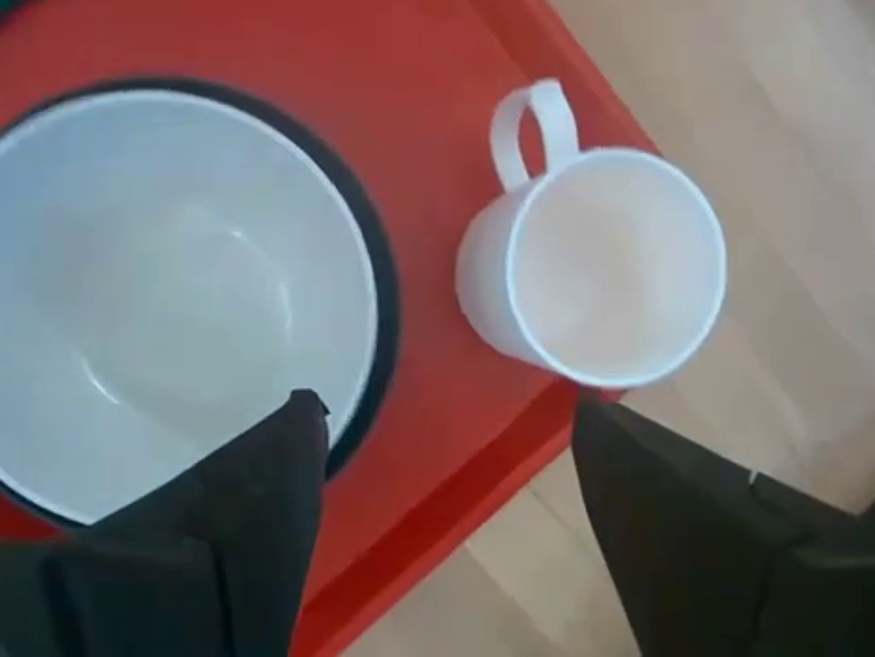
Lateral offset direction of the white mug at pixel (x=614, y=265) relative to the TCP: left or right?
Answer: right
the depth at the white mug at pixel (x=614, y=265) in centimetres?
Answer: 24.9 centimeters
